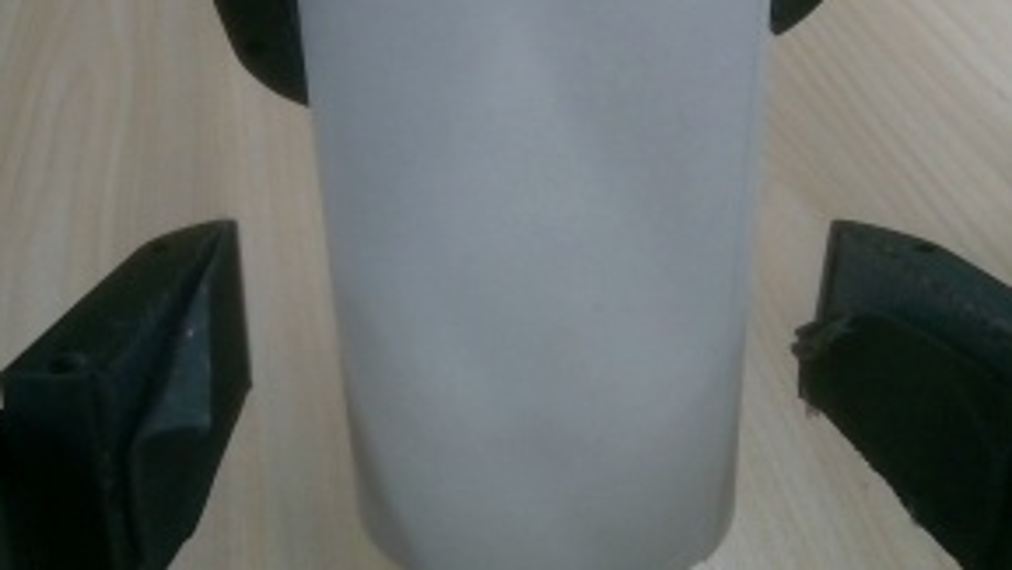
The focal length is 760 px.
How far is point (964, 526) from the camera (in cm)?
6.8
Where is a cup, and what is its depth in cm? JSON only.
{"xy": [530, 190], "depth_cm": 7.1}
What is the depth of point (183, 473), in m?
0.070
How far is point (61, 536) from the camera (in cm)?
6.2
